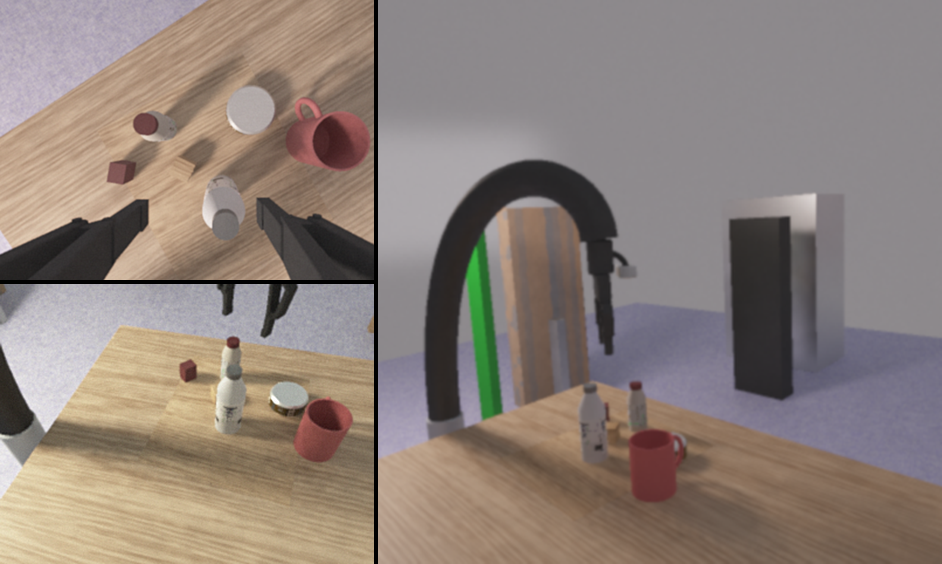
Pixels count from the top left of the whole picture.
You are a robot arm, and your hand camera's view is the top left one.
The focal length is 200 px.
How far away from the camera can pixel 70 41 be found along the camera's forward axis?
127.9cm

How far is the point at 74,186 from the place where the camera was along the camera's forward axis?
1.345 feet

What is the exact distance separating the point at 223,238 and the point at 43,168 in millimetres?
369

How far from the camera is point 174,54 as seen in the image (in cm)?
38.2

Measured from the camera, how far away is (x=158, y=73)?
387 mm

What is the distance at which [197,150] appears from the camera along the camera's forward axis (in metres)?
0.375

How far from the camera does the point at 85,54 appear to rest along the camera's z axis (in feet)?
4.152

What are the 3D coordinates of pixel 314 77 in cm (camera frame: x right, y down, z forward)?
(24.0, -11.8, 34.2)

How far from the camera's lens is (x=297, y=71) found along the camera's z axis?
0.347 meters

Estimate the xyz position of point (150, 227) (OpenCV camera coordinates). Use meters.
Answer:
(-0.063, 0.163, 0.388)

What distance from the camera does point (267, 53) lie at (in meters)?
0.356

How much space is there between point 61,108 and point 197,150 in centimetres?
26.4

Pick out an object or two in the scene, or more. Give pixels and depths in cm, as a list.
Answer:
- block (182, 168): 34.5 cm
- can (250, 110): 32.7 cm
- mug (329, 139): 33.3 cm
- bottle (223, 204): 23.5 cm
